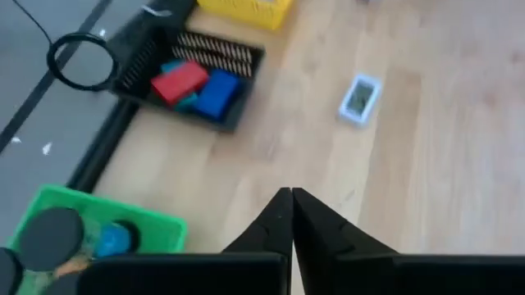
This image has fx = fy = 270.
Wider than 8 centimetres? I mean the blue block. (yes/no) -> No.
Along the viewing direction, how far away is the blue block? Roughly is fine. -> Roughly 33 centimetres from the viewpoint.
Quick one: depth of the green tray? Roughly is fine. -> That's 20 centimetres.
